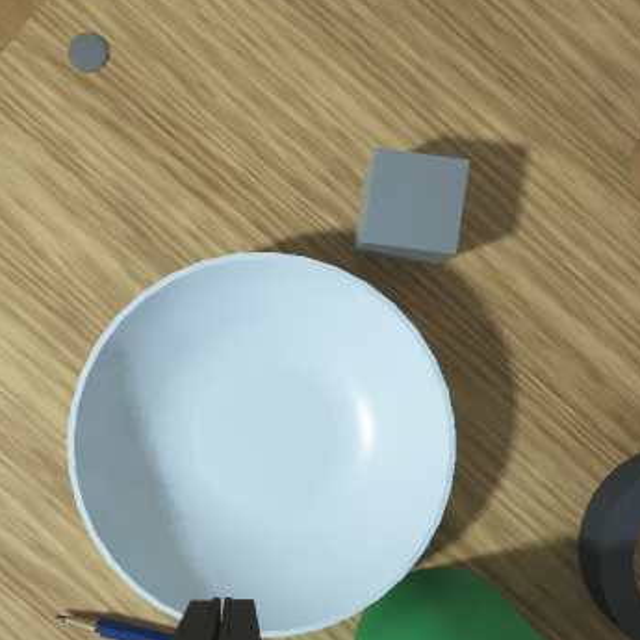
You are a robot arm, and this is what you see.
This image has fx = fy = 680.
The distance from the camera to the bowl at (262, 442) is 0.345 m.
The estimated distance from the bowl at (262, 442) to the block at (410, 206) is 0.137 m.
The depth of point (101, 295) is 0.346 m.
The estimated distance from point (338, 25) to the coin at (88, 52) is 0.127 m.
